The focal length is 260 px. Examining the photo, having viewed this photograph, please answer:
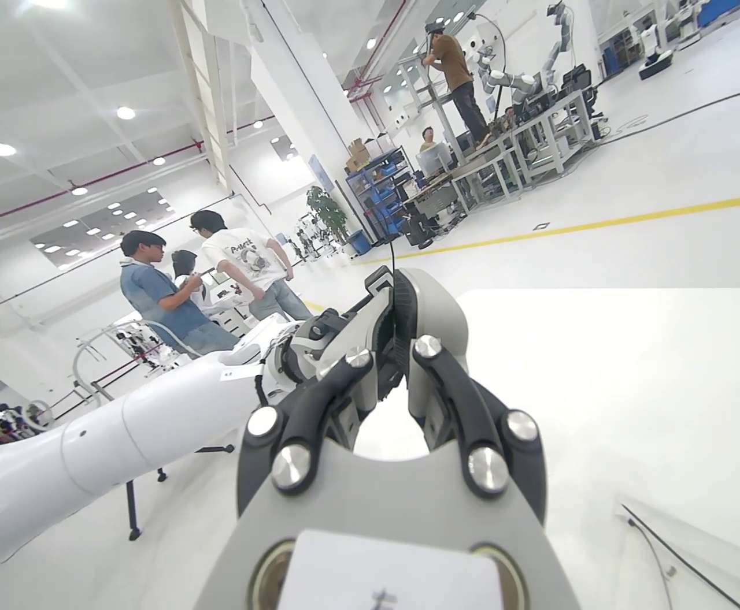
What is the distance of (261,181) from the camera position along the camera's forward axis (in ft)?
20.846

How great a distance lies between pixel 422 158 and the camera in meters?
4.093

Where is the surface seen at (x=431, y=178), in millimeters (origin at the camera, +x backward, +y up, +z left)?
(-4166, 1737, -639)

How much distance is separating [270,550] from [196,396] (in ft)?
0.936

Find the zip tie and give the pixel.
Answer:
[392, 260]

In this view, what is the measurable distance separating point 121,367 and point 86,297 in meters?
2.027

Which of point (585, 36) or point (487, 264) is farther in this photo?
point (585, 36)

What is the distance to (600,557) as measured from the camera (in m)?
0.228

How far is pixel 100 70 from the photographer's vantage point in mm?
3601

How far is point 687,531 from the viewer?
0.704ft

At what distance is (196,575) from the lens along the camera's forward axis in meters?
1.224

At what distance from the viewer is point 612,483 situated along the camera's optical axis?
26.6cm

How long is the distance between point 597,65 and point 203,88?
6979 mm

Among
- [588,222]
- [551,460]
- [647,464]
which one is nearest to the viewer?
[647,464]

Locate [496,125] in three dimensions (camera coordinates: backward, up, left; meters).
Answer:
(-3.598, 2.245, -1.466)

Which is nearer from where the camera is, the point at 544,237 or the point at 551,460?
the point at 551,460

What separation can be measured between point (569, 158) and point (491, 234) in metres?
1.893

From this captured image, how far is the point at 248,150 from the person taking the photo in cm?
620.3
